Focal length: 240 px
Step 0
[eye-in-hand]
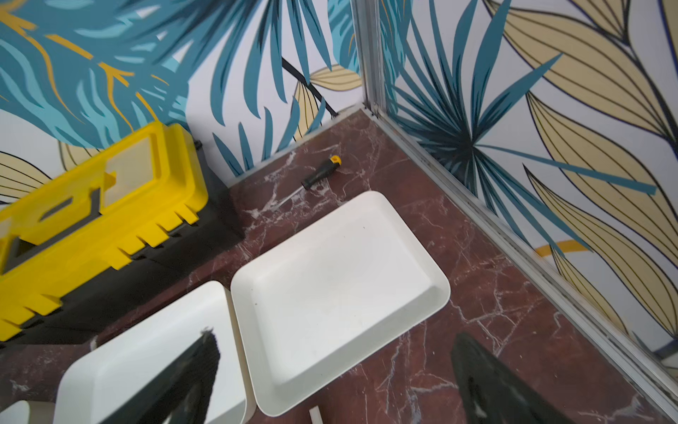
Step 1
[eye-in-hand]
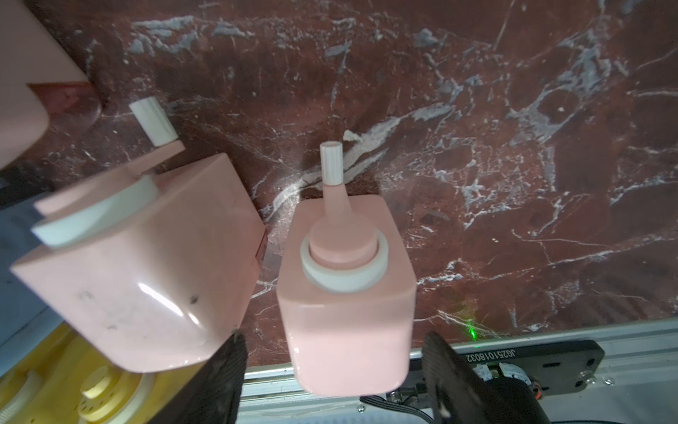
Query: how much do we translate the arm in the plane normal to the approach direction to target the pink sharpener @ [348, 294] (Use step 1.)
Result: About 5 millimeters right and 25 millimeters up.
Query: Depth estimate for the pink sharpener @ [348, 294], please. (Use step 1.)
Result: I'd estimate 85 millimeters.
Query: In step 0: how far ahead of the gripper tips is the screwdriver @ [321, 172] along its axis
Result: Close to 377 millimeters.
